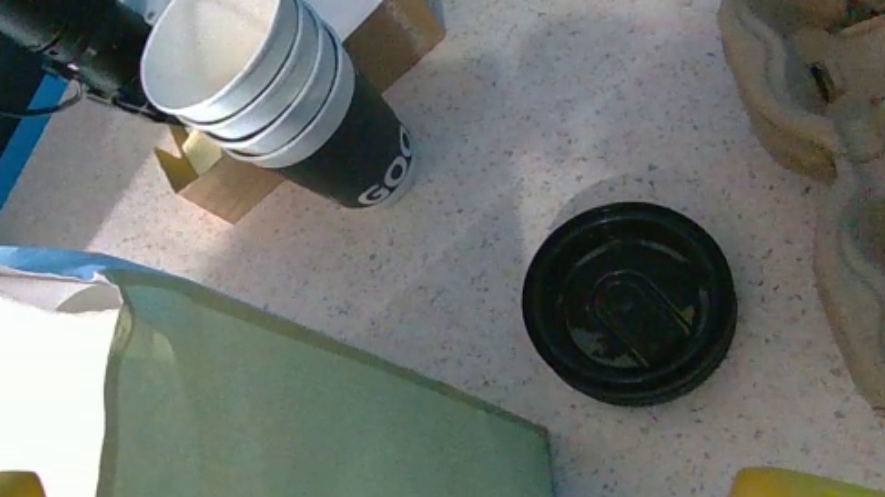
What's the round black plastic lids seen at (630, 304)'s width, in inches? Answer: roughly 3.6 in
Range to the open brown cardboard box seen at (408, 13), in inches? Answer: Estimated at 18.2 in.
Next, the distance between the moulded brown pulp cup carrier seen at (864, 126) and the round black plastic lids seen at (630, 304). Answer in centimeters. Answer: Just about 11.8 cm.
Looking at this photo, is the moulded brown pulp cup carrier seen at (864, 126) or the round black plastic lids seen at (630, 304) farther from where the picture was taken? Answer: That would be the round black plastic lids.
